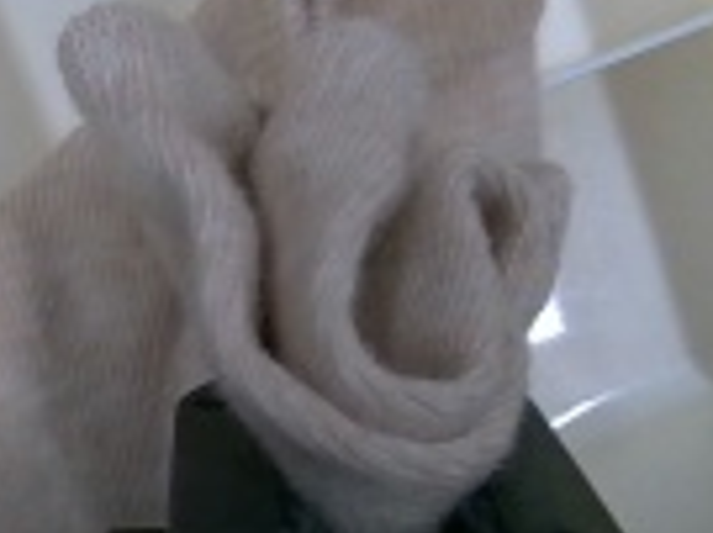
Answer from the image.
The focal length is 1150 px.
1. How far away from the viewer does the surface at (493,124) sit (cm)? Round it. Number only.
9
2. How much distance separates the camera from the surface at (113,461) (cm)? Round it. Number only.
9
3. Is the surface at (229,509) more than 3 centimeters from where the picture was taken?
yes
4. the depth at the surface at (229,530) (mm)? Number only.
74
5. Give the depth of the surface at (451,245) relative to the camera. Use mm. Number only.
84
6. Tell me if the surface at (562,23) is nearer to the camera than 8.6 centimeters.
no
